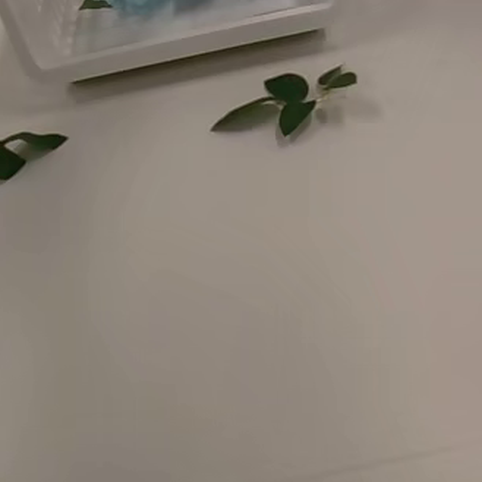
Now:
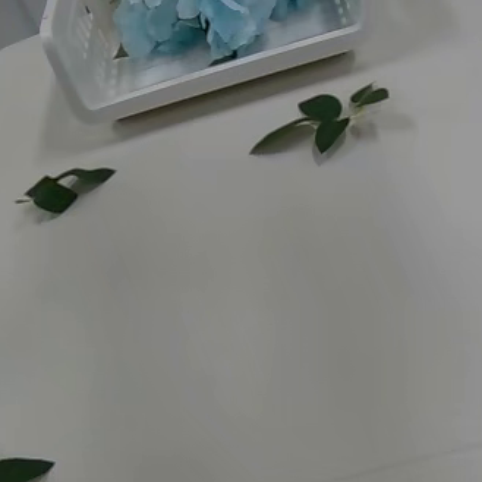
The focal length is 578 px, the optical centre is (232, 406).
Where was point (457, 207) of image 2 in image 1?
[420, 202]
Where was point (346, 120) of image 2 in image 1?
[312, 103]
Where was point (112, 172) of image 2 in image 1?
[64, 138]
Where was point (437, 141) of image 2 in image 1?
[403, 132]
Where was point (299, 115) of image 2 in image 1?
[264, 93]
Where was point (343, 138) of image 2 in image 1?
[308, 121]
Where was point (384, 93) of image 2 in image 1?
[352, 77]
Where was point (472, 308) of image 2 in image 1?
[429, 309]
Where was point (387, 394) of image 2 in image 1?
[339, 395]
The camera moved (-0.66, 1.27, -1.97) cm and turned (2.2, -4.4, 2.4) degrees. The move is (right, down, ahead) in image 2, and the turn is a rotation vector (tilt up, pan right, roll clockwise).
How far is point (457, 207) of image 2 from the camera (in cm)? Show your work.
Match in image 1: (420, 202)
Lens distortion: small
Corrected for the turn = (420, 202) rotated by (-2.2, 4.4, -2.4) degrees = (459, 213)
Disparity in y = 213 − 207 = 6 px, too small to triangulate
Depth by eye ≈ 50.0 cm
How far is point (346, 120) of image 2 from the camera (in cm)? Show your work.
Match in image 1: (312, 103)
Lens distortion: small
Corrected for the turn = (312, 103) rotated by (-2.2, 4.4, -2.4) degrees = (343, 123)
Disparity in x = 343 − 346 = -3 px, too small to triangulate
Depth by eye ≈ 58.9 cm
